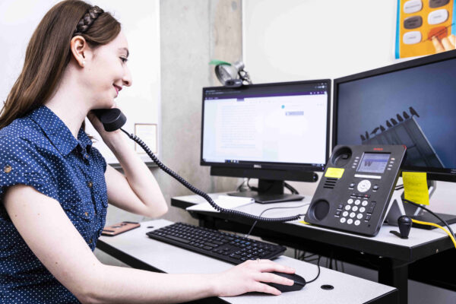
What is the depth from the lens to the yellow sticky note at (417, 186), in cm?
100.8
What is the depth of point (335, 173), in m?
1.05
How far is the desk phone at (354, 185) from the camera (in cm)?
96.9
